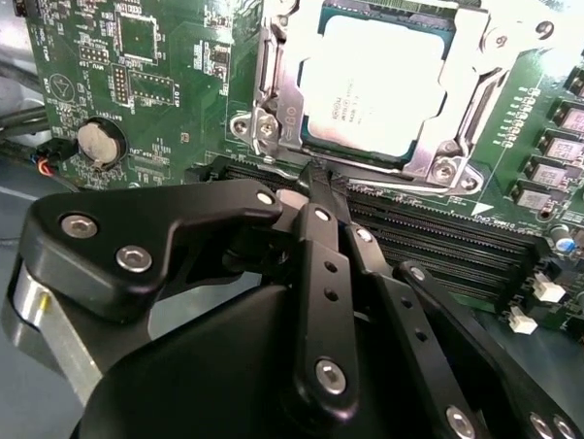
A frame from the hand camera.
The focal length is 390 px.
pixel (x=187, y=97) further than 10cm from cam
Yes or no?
Yes.

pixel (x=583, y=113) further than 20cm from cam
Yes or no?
No.

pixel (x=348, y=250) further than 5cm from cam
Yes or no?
Yes.

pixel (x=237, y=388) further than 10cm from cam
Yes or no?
No.

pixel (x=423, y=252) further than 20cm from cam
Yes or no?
No.

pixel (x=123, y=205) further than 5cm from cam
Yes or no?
Yes.

